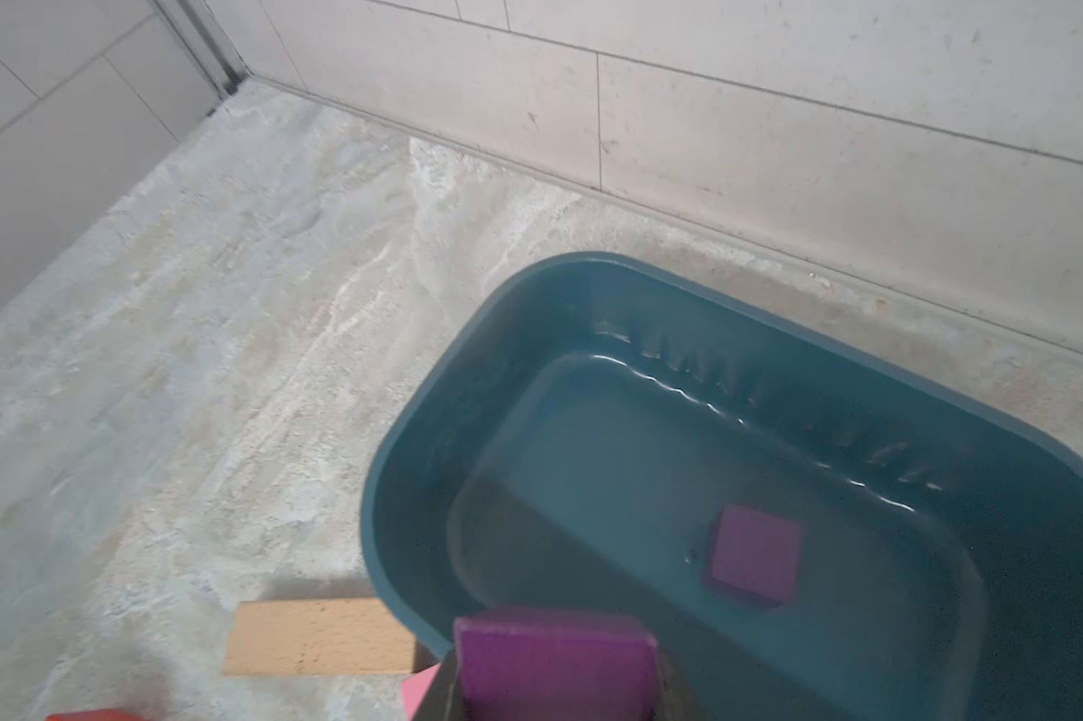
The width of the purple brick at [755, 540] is 3.3 centimeters.
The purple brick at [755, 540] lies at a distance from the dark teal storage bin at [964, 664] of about 9.3 centimeters.
